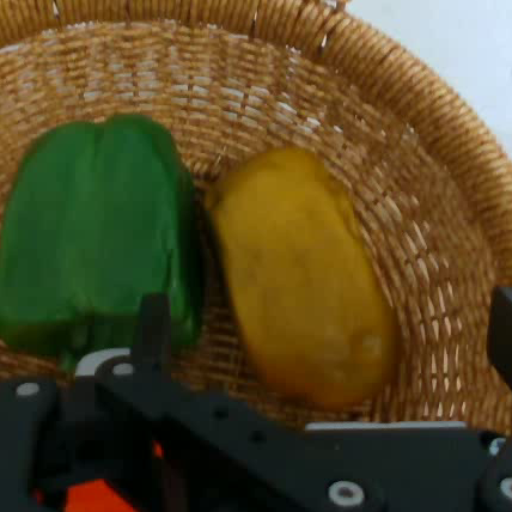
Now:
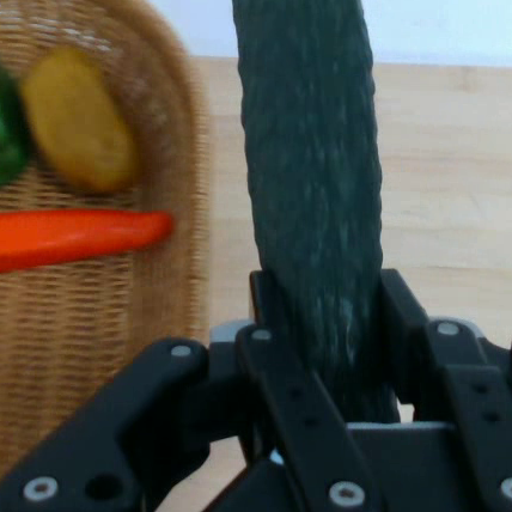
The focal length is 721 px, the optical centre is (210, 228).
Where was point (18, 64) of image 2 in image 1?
[194, 145]
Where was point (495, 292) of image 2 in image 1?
out of view
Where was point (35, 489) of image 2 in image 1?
on the gripper
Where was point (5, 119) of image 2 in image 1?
[184, 270]
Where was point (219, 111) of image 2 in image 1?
hidden
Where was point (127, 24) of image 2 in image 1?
[401, 121]
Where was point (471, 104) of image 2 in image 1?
out of view
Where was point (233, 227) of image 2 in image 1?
out of view
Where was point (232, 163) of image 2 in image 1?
out of view
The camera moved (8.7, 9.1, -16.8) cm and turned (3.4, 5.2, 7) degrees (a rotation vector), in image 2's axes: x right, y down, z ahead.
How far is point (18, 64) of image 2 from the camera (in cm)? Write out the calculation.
Same point in image 1: (194, 145)
Lens distortion: small
Without the rotation = (194, 145) rotated by (-3.4, -5.2, -7) degrees = (121, 194)
Shift in y = 194 - 64 = 130 px
Pixels from centre = 194 - 228 = -34 px
Depth = (focal length · move down - pixels from centre · move ahead) / shift = (721 · 9.1 - (-34) · (-16.8)) / 130 = (6561.1 - 571.2) / 130 = 5989.9 / 130 = 46.1 cm
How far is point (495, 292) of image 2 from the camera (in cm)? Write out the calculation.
Same point in image 1: out of view, so can't triangulate
Depth ≈ 43.1 cm
